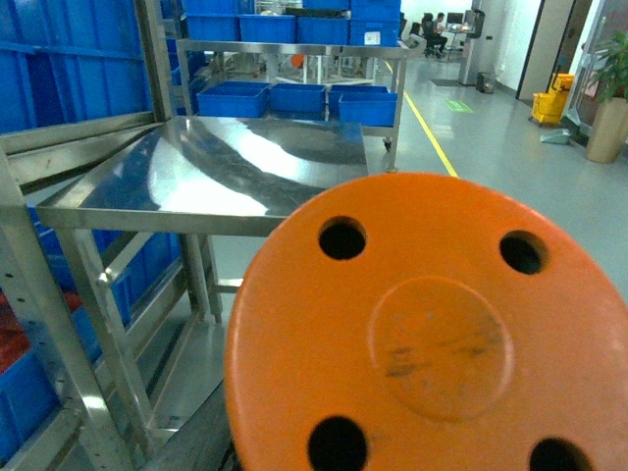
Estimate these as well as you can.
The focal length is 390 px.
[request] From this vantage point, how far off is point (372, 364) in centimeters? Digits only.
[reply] 6.7
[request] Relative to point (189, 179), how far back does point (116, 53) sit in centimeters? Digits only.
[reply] 21.6
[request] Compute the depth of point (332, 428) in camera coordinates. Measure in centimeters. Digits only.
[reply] 6.6
